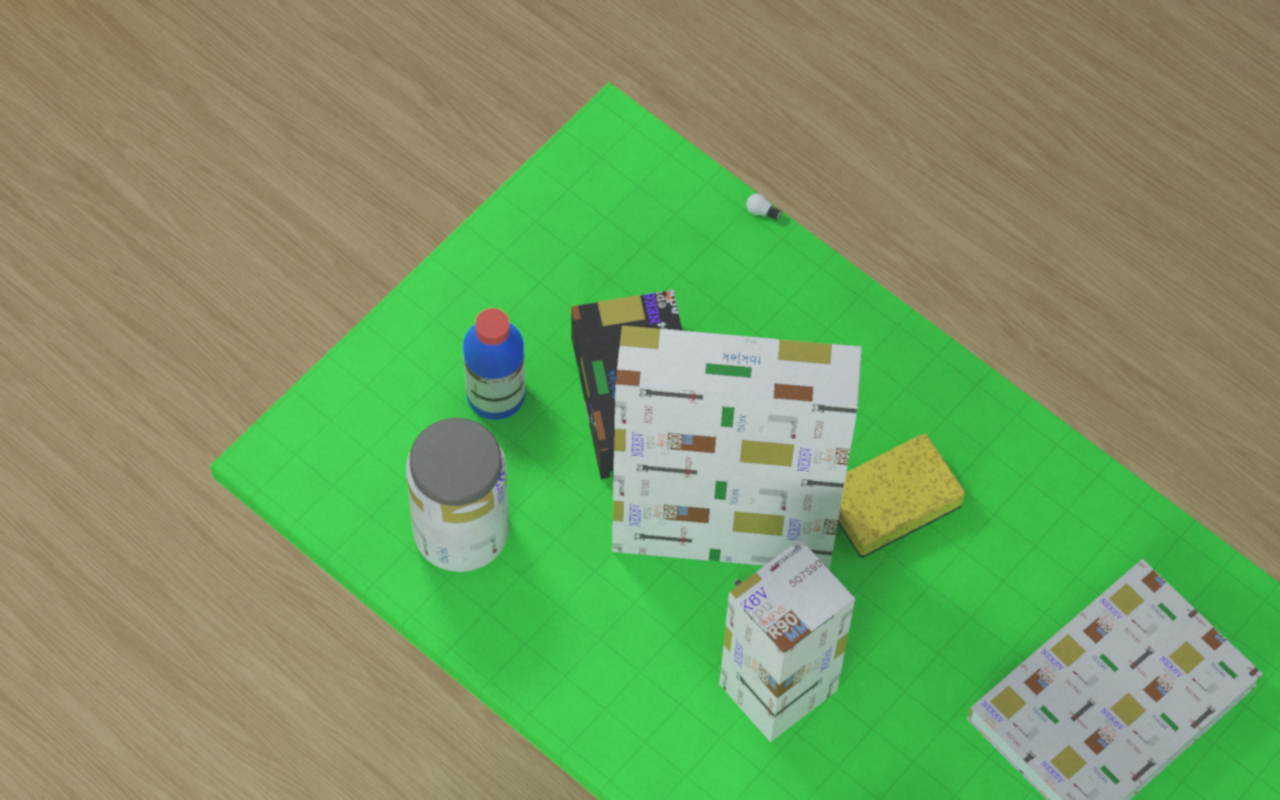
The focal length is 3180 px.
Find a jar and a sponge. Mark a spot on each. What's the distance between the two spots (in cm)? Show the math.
Jar: pixel (458, 494), depth ≈ 269.1 cm
Sponge: pixel (897, 495), depth ≈ 282.8 cm
Offset across the image ≈ 38.3 cm
Depth offset = 282.8 - 269.1 = 13.7 cm
Total distance = sqrt(offset across the image^2 + depth offset^2) = sqrt(38.3^2 + 13.7^2) = 40.7 cm
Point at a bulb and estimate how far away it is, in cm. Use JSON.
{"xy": [763, 207], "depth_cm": 297.7}
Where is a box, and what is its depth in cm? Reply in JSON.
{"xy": [785, 639], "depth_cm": 257.6}
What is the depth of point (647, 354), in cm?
255.4
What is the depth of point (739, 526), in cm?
275.9
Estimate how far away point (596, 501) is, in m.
2.85
